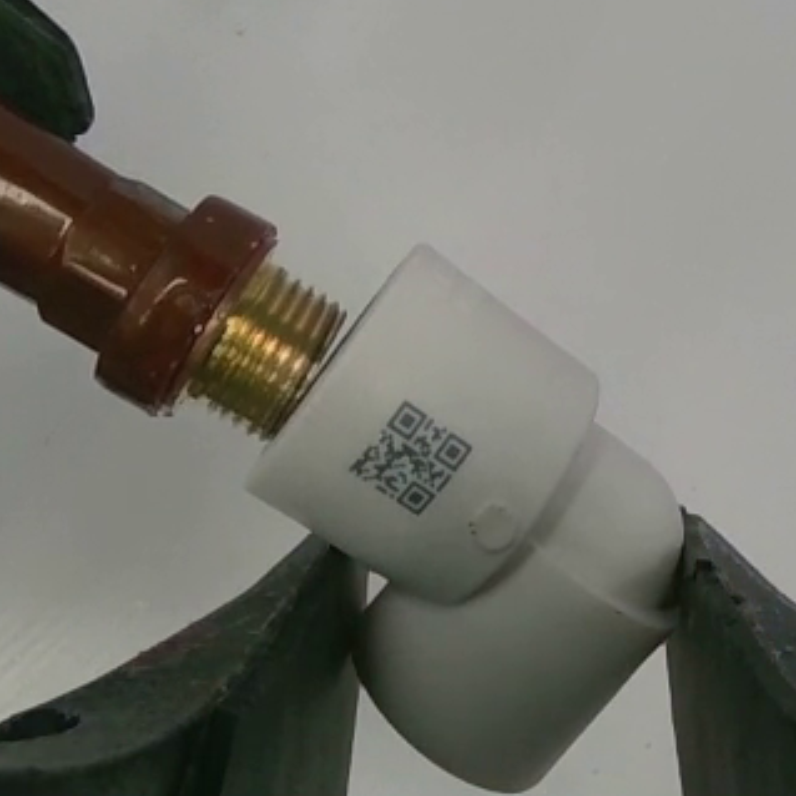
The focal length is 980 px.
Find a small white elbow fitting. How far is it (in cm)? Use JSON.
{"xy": [442, 450], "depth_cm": 10.8}
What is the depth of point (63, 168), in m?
0.108
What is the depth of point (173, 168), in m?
0.396
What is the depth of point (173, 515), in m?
0.359
